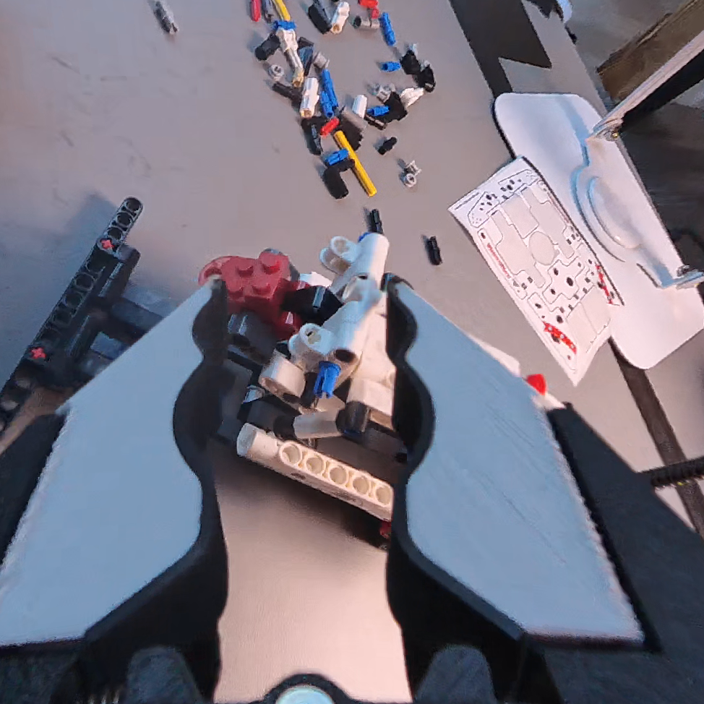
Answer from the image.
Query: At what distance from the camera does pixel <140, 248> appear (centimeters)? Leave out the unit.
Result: 22.6
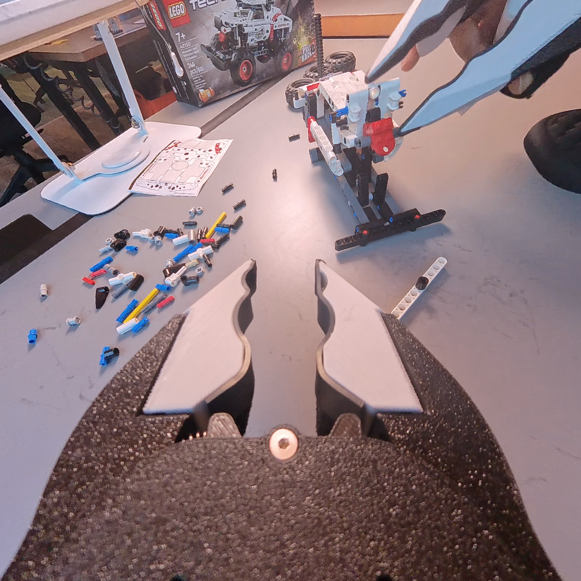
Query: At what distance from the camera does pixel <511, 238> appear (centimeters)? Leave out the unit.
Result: 20.8
